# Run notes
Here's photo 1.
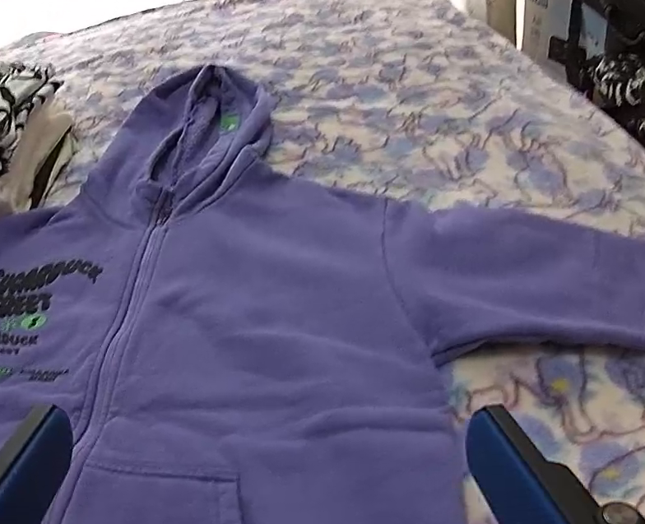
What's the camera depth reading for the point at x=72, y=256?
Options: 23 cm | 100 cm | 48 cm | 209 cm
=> 48 cm
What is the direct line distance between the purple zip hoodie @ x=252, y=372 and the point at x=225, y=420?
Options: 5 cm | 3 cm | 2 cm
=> 5 cm
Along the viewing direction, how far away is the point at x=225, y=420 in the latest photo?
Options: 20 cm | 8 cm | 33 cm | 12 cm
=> 33 cm
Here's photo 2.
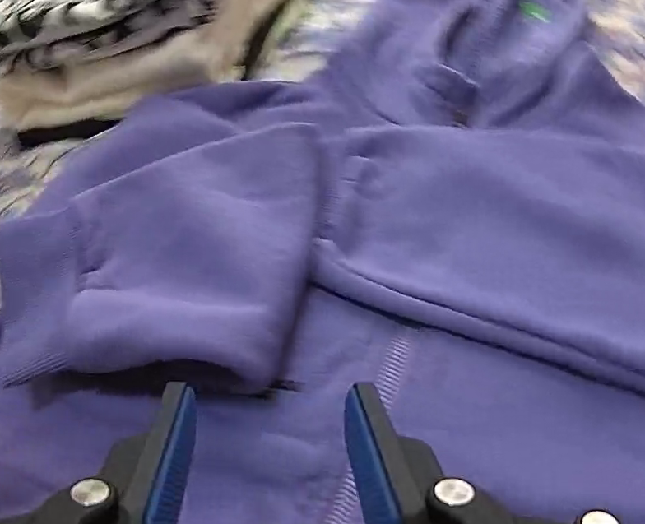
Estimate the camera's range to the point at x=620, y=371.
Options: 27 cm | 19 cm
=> 19 cm
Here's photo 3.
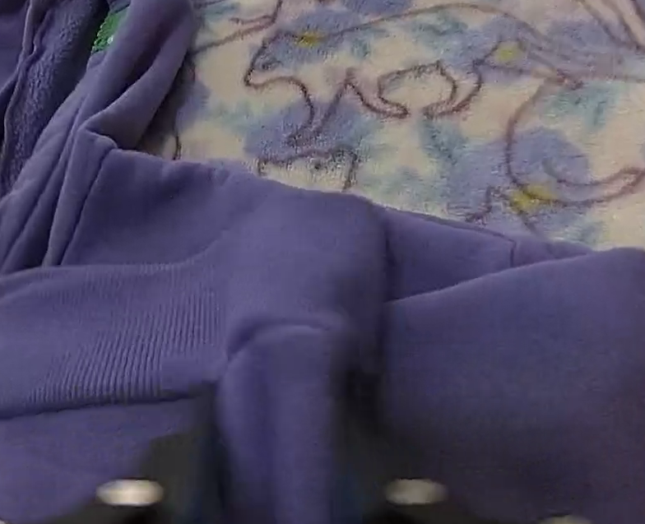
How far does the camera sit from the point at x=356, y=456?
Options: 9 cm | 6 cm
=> 9 cm
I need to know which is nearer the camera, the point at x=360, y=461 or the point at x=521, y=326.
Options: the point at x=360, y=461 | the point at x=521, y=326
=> the point at x=360, y=461
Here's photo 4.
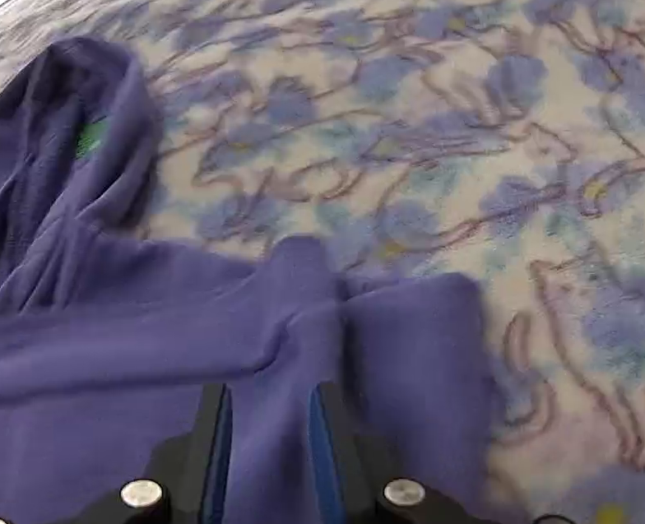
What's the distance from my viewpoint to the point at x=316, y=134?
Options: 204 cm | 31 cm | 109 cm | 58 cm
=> 31 cm
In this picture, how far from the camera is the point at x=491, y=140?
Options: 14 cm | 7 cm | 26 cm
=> 26 cm
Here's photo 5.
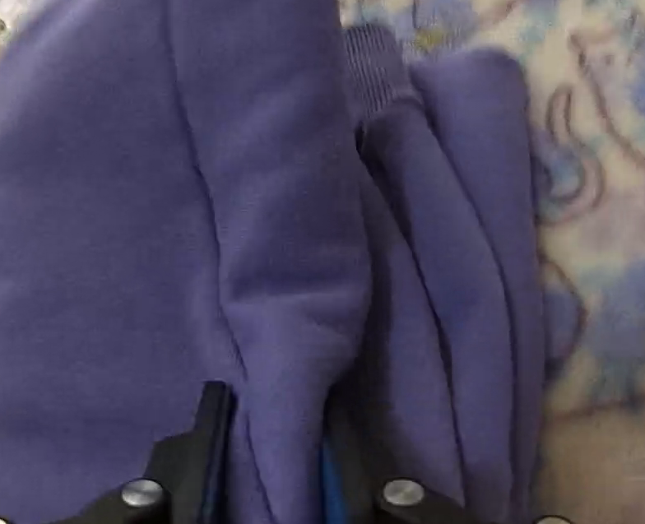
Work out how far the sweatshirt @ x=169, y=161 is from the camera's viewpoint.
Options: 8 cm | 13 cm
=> 13 cm
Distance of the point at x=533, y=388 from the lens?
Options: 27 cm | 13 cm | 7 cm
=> 13 cm
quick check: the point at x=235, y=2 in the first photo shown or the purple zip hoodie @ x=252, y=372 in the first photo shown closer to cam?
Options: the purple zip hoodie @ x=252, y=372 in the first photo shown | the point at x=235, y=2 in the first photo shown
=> the purple zip hoodie @ x=252, y=372 in the first photo shown
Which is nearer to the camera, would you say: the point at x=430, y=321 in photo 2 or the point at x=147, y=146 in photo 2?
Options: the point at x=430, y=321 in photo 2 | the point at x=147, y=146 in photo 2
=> the point at x=430, y=321 in photo 2
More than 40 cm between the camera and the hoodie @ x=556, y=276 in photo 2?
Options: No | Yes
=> No
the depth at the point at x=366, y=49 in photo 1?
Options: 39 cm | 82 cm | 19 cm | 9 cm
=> 82 cm
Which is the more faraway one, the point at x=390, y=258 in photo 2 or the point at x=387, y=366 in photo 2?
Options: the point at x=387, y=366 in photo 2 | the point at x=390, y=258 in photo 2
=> the point at x=390, y=258 in photo 2
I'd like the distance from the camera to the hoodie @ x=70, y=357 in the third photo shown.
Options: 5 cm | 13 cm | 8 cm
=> 13 cm
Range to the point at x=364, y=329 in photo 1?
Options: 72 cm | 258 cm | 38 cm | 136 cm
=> 38 cm
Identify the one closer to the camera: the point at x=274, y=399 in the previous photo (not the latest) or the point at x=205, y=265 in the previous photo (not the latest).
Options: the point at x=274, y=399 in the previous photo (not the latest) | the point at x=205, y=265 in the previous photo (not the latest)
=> the point at x=274, y=399 in the previous photo (not the latest)
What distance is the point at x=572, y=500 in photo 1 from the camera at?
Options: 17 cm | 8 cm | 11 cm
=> 8 cm
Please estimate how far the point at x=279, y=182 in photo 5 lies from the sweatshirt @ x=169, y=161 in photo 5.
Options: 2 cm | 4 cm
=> 4 cm
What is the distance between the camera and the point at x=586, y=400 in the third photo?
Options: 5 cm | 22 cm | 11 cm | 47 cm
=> 11 cm
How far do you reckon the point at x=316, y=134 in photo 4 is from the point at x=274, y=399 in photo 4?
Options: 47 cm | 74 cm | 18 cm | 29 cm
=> 18 cm
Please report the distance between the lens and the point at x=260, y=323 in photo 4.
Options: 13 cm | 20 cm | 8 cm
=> 20 cm
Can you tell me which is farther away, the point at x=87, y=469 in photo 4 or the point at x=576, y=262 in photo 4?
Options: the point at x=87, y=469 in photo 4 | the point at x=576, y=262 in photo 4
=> the point at x=576, y=262 in photo 4
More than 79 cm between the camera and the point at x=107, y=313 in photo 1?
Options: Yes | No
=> No
